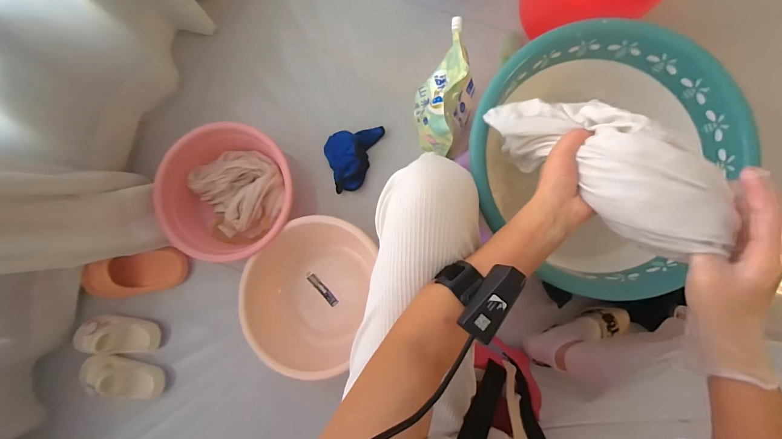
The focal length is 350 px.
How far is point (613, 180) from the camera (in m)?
0.331
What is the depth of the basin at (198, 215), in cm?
80.1
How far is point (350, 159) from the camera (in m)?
0.795
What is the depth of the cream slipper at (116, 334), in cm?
77.9
